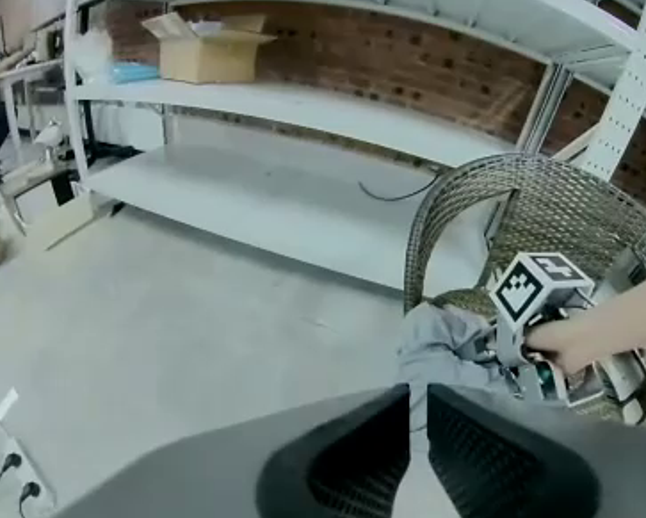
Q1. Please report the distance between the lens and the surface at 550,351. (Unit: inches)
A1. About 7.7 inches.

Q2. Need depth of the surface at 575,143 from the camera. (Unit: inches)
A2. About 18.9 inches.

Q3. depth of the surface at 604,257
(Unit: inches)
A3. About 13.8 inches.

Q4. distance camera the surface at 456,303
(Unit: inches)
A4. About 18.3 inches.

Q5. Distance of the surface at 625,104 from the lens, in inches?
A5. About 11.7 inches.

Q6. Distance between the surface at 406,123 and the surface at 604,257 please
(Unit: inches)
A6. About 26.7 inches.

